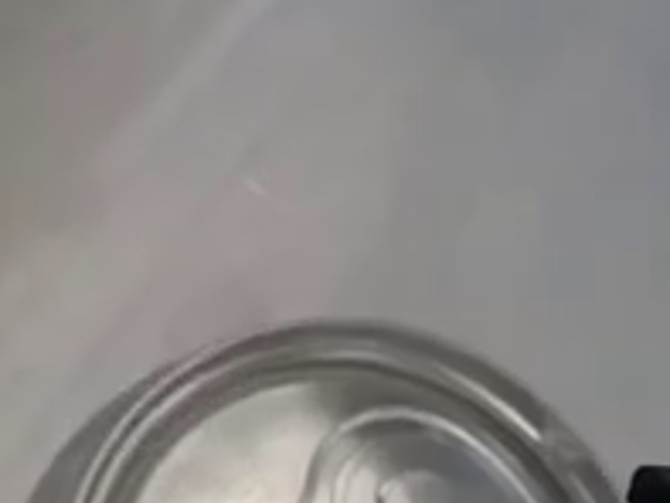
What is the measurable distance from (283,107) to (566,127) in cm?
7.2

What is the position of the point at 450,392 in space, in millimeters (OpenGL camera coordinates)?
(10, -13, -104)

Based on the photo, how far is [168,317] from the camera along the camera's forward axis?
0.24m

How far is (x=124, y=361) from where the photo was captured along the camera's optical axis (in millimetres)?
234

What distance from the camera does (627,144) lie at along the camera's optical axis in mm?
297

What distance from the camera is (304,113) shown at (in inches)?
10.88

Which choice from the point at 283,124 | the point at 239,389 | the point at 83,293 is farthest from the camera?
the point at 283,124

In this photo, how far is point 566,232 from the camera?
28.0 cm

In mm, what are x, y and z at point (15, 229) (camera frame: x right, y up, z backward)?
(-72, 5, -242)

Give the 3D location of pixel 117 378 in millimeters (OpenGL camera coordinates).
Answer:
(-47, -27, -232)

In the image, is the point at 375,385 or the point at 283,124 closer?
the point at 375,385

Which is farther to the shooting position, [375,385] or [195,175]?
[195,175]

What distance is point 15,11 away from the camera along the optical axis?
0.27m

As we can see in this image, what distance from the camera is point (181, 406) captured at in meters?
0.10

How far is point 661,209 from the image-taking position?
0.952 feet

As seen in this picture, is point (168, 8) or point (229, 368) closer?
point (229, 368)

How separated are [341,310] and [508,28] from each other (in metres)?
0.10

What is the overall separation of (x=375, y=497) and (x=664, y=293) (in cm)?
19.2

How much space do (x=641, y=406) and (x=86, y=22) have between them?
15.9 cm

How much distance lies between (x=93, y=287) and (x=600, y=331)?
0.12m

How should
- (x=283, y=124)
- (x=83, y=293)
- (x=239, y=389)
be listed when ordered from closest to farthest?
(x=239, y=389) < (x=83, y=293) < (x=283, y=124)

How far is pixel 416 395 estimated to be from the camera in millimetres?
105
